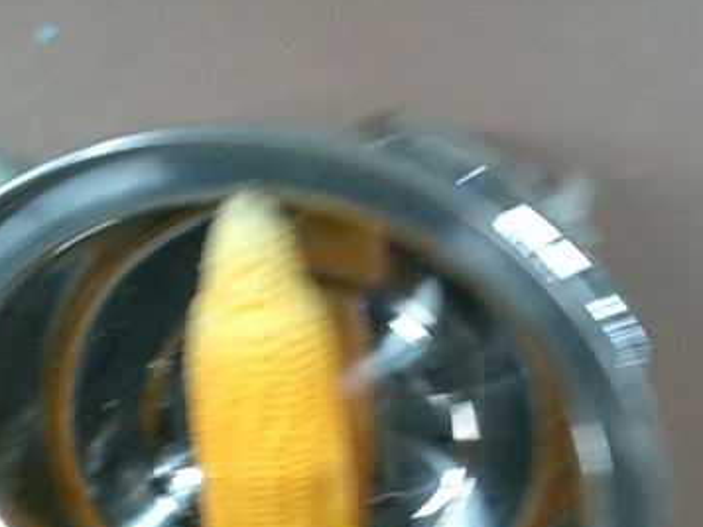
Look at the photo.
> Depth estimate for the spot at (20, 470), please. (Unit: m) Return JSON.
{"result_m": 0.278}
> Depth of the spot at (613, 463) from the viewer in m? Return JSON.
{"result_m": 0.214}
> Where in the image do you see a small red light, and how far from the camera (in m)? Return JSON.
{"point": null, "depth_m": null}
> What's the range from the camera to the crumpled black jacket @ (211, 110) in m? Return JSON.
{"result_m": null}
> Depth to the pot @ (611, 398), please. (Unit: m) Return JSON.
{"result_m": 0.210}
